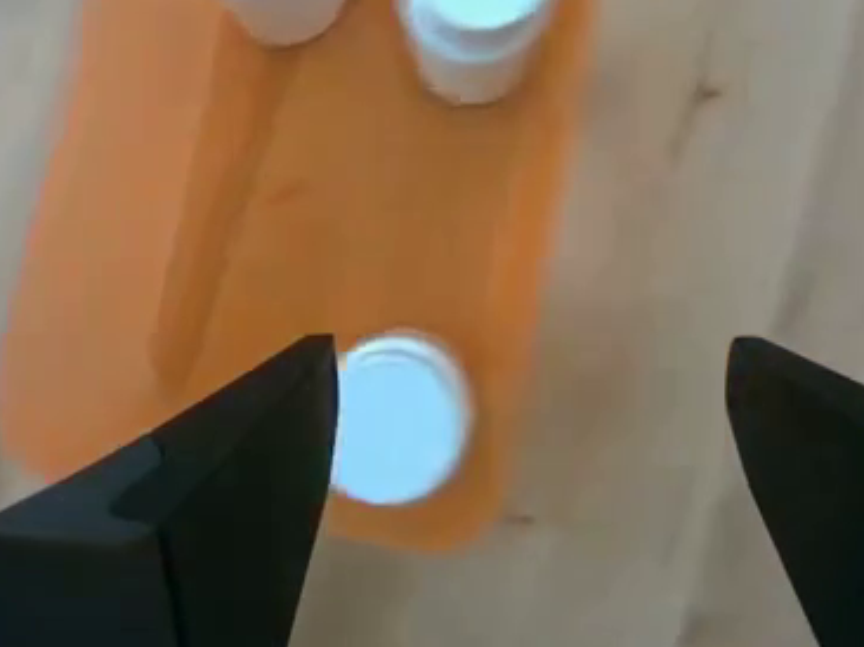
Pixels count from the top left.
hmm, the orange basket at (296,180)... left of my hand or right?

left

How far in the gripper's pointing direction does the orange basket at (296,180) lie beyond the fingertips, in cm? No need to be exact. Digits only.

15

